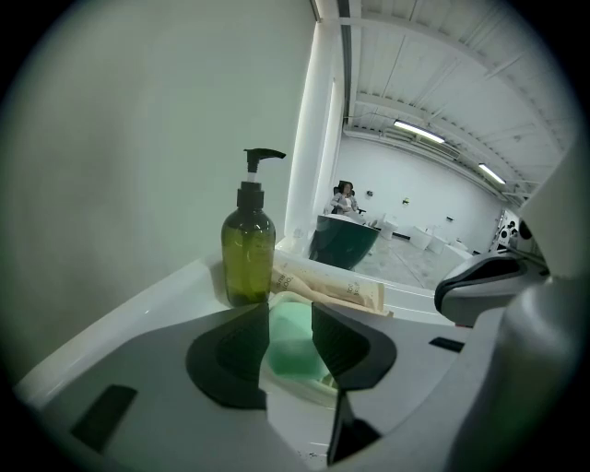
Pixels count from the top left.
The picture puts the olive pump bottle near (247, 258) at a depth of 129 mm.
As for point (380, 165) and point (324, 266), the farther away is point (380, 165).
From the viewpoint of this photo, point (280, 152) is 108 mm away.
